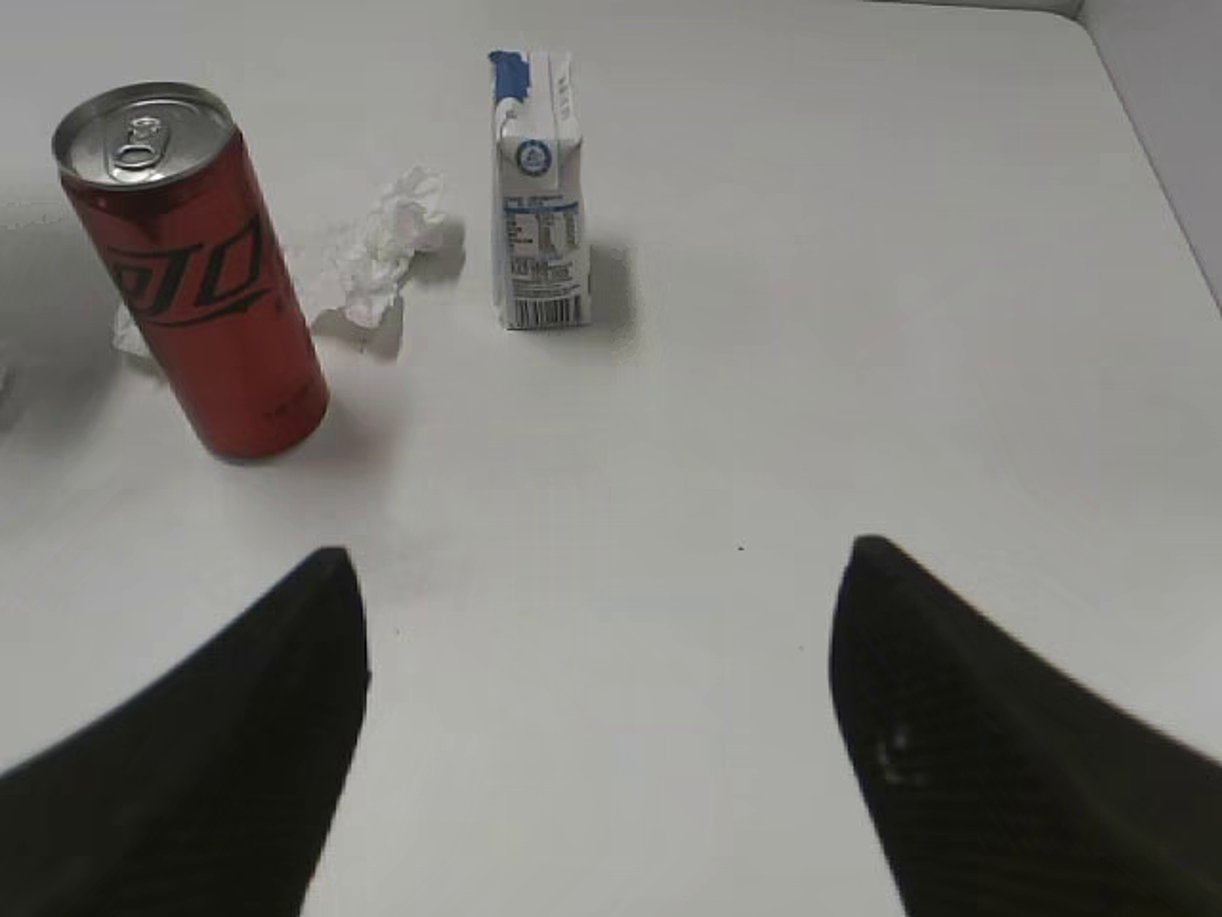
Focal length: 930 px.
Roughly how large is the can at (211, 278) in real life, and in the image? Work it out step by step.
Real size ≈ 14.2 cm
Opposite edges: (116, 89), (294, 444)
Size in pixels = sqrt((294 - 116)^2 + (444 - 89)^2) = 397 px
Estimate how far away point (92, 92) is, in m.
0.53
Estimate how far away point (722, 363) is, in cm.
42.1
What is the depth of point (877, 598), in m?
0.10
